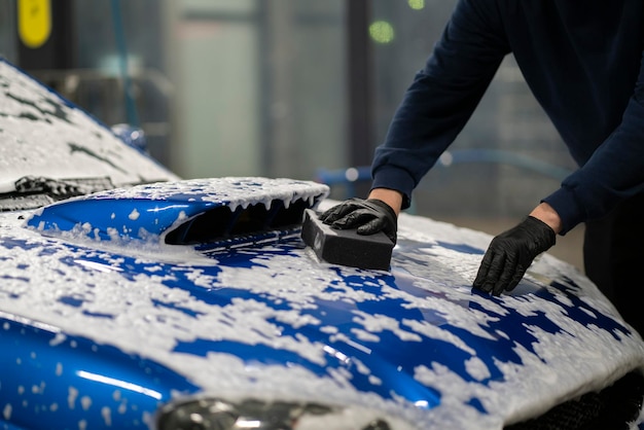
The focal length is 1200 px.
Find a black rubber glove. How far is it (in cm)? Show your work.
Pixel: (512, 255)
Edges: (479, 289), (545, 223)
Apparent size = √((545 - 479)² + (289 - 223)²) = 93 px
Actual size ≈ 17.5 cm
Depth = focal length · actual size / apparent size = 1200 · 17.5 / 93 = 225.8 cm
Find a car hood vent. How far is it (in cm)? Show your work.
Pixel: (185, 212)
Edges: (27, 220), (327, 193)
Apparent size = √((327 - 27)² + (220 - 193)²) = 301 px
Actual size ≈ 55.2 cm
Depth = focal length · actual size / apparent size = 1200 · 55.2 / 301 = 220.1 cm
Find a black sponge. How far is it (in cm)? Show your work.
Pixel: (346, 245)
Edges: (301, 229), (390, 259)
Apparent size = √((390 - 301)² + (259 - 229)²) = 94 px
Actual size ≈ 16.9 cm
Depth = focal length · actual size / apparent size = 1200 · 16.9 / 94 = 215.7 cm
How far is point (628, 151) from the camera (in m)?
2.36
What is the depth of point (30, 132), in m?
2.65
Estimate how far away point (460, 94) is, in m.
2.92
